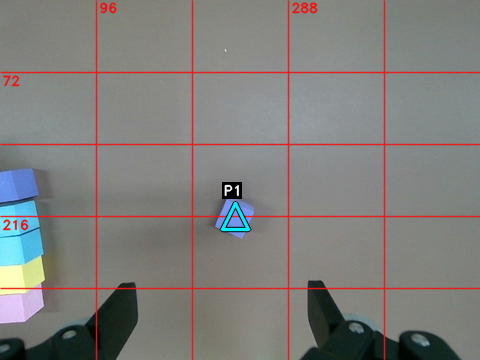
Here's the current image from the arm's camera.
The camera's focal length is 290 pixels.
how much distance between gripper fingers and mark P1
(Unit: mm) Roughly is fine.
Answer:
417 millimetres
